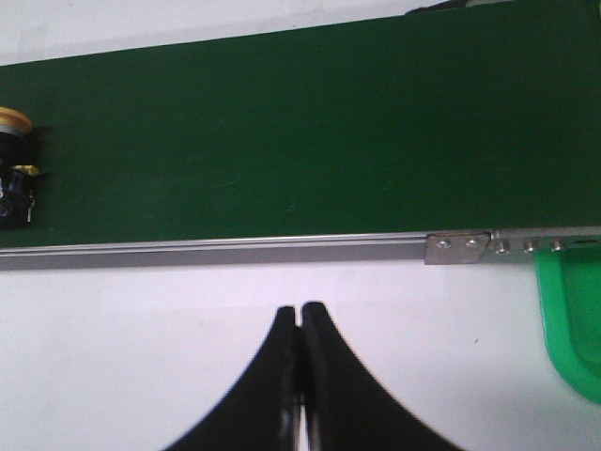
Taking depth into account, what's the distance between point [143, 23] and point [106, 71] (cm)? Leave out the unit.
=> 12.0
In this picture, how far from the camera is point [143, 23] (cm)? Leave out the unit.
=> 43.8
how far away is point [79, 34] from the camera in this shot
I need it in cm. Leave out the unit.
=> 45.1
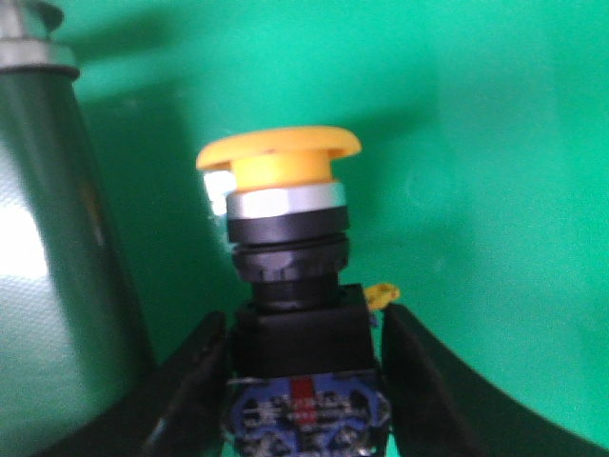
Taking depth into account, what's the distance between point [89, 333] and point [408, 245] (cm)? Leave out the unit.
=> 10.3
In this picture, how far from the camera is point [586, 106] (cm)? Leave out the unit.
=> 16.0
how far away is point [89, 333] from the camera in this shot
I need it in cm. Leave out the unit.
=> 9.5
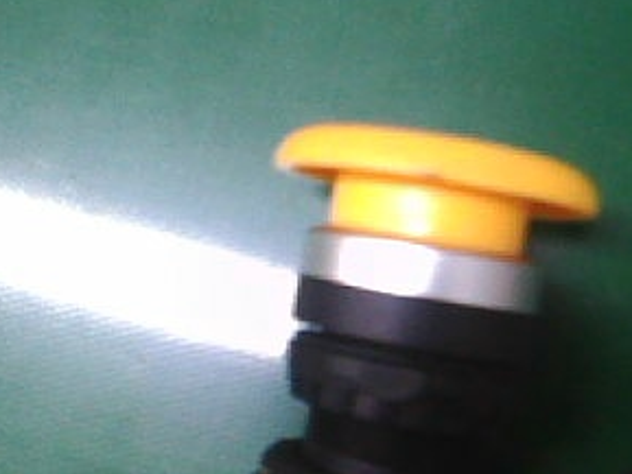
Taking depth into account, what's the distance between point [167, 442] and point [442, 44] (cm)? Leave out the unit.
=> 6.8
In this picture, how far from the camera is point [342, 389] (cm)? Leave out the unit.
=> 11.4
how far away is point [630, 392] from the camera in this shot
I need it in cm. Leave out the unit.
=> 14.5
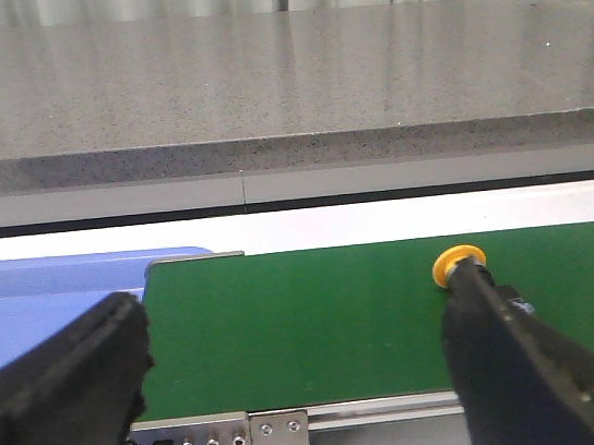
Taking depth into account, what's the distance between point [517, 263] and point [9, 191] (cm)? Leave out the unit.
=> 50.7
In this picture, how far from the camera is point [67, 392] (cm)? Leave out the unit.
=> 8.6
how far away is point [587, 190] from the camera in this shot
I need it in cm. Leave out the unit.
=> 61.7
